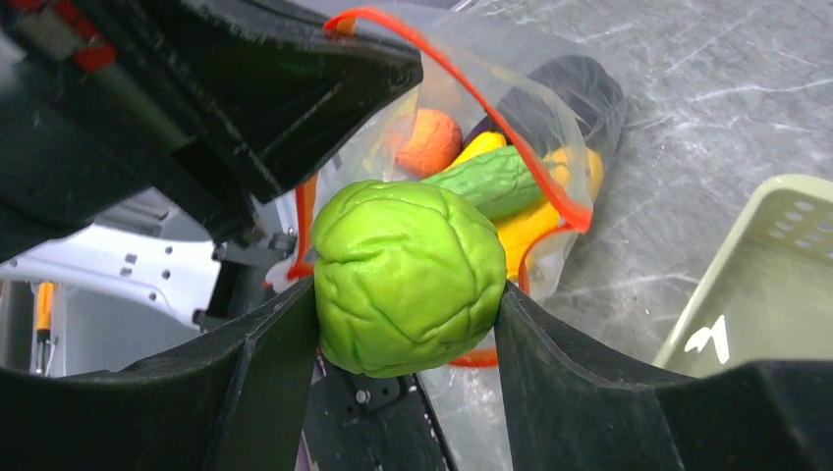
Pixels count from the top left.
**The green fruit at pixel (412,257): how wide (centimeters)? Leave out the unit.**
5.9

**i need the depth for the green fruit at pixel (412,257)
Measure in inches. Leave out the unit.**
4.8

